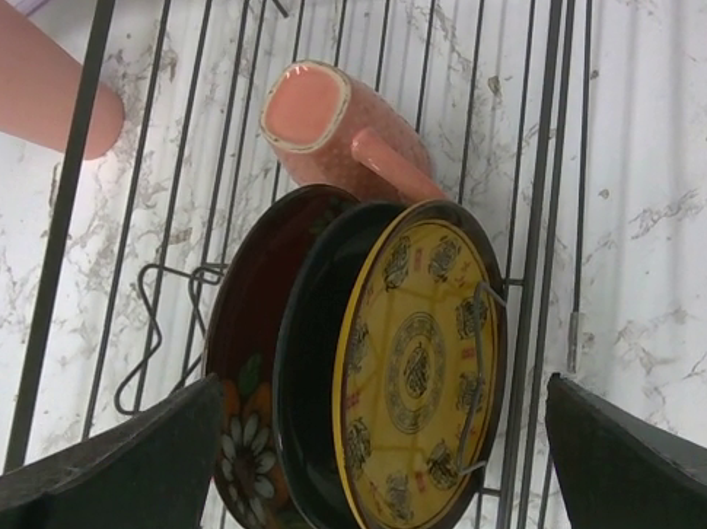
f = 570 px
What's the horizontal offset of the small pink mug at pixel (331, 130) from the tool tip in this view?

Left 2 centimeters

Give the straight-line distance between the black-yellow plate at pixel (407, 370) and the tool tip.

Around 10 centimeters

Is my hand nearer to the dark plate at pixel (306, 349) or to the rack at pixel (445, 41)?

The dark plate

